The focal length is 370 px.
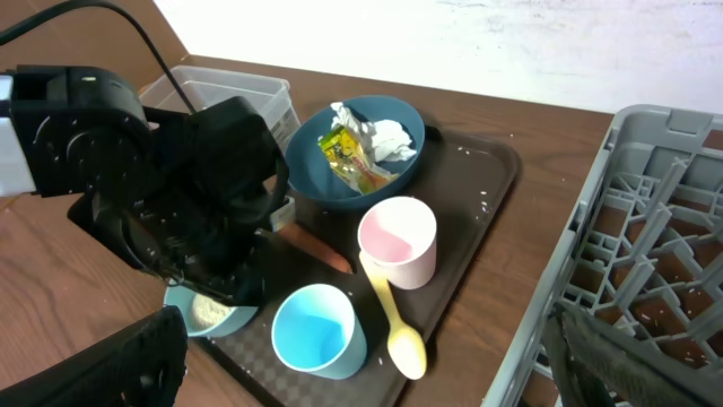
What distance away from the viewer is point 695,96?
0.41 metres

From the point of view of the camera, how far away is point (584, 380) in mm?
76

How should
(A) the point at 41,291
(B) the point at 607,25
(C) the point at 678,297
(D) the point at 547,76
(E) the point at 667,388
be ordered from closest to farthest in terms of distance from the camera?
(E) the point at 667,388, (C) the point at 678,297, (B) the point at 607,25, (D) the point at 547,76, (A) the point at 41,291

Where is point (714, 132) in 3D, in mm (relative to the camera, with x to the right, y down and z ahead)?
(316, -61, 322)

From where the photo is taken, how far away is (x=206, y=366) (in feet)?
1.38

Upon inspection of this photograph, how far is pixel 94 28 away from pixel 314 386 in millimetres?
914

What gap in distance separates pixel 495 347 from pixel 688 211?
0.23 metres

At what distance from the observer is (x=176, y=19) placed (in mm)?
891

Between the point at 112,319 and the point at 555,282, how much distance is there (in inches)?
21.66

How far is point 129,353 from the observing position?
0.244 feet

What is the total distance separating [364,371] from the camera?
36.7 centimetres

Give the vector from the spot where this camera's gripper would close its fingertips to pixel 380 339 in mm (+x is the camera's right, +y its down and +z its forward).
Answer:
(23, 109, 286)

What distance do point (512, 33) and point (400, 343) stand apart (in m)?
0.40

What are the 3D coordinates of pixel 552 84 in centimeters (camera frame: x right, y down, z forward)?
(26.1, -15.7, 48.6)

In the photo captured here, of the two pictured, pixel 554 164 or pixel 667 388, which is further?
pixel 554 164

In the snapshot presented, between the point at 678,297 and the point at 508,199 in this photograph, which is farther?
the point at 508,199

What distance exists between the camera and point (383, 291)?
1.315ft

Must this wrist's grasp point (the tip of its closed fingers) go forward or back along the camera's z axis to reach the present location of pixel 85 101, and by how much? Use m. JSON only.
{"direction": "forward", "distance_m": 0.114}

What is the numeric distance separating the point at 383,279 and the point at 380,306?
29 millimetres

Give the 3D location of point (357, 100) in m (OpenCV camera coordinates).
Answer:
(-0.001, -0.156, 0.561)

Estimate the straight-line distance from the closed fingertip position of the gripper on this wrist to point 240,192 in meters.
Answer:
0.23

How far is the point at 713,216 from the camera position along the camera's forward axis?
344mm

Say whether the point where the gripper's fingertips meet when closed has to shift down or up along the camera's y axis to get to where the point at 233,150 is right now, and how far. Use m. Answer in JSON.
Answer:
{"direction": "up", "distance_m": 0.074}

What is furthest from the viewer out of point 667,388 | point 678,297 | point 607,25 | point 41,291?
point 41,291

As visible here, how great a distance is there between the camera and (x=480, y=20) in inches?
18.68

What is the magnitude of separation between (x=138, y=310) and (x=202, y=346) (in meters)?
0.14

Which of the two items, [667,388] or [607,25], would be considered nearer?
[667,388]
